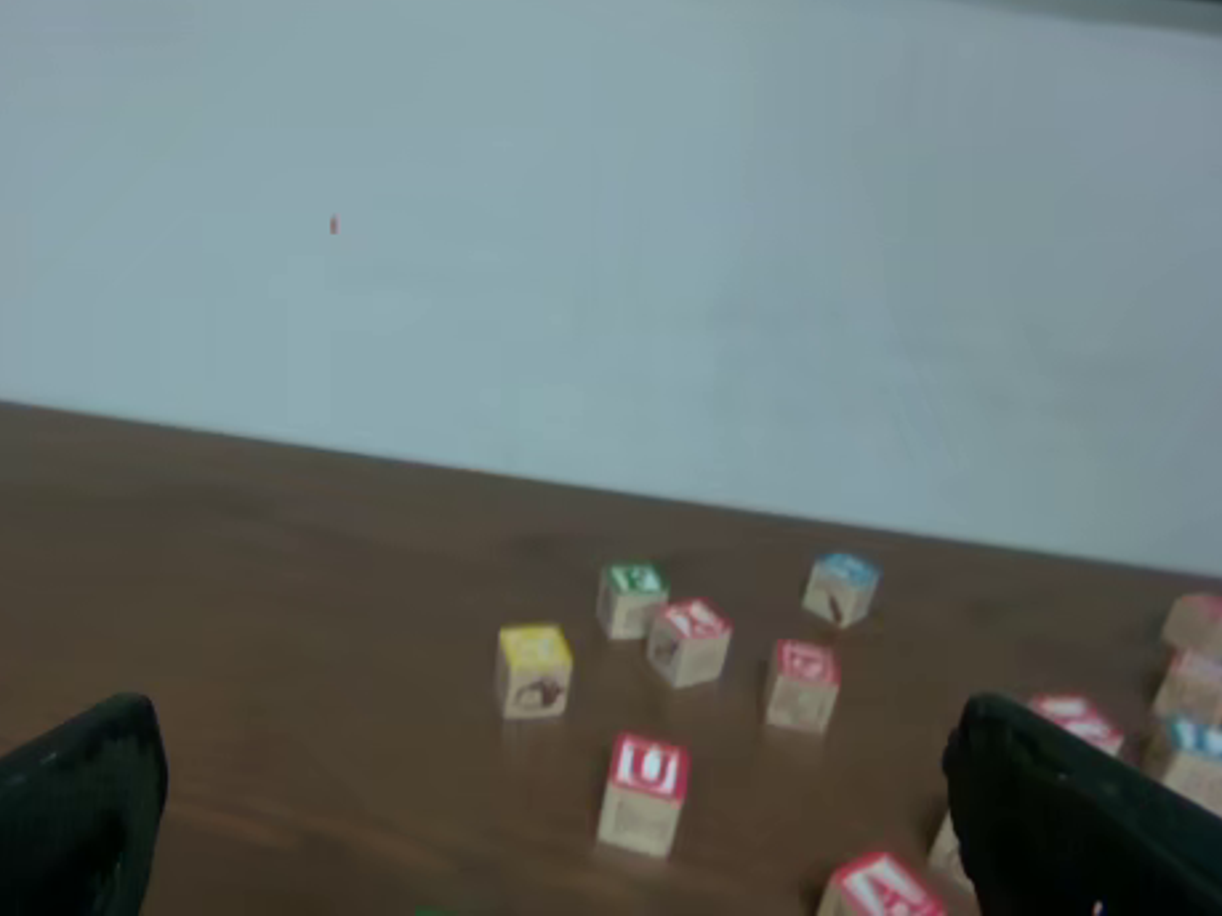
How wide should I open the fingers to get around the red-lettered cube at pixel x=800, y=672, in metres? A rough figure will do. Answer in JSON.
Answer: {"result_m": 0.03}
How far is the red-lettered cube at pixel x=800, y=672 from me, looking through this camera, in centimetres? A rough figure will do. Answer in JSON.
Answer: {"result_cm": 42}
